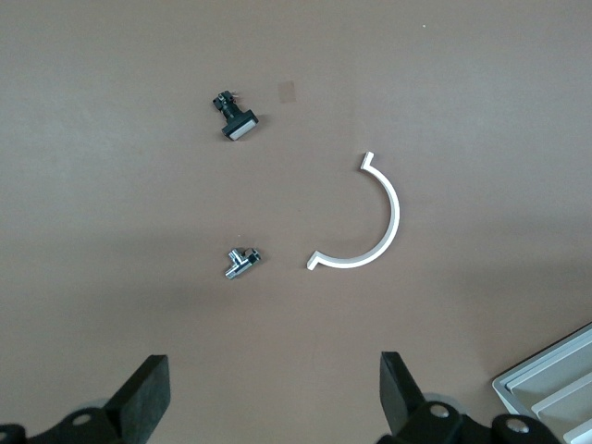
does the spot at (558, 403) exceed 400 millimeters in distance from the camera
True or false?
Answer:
True.
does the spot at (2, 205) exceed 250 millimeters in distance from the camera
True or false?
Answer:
True.
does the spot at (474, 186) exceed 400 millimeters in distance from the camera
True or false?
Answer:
True.
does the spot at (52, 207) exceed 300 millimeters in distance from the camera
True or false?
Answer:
True.
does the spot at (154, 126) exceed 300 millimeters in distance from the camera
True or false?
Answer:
True.
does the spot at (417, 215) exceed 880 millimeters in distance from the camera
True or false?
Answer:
False.
